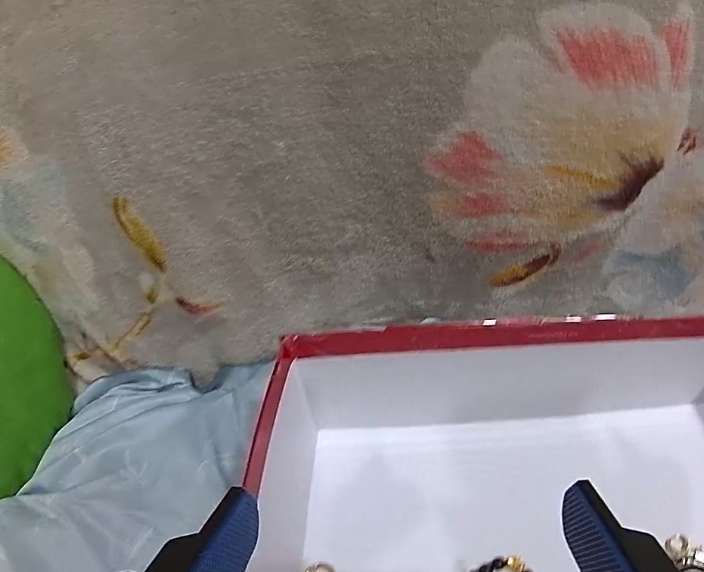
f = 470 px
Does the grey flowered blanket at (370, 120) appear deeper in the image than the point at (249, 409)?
Nope.
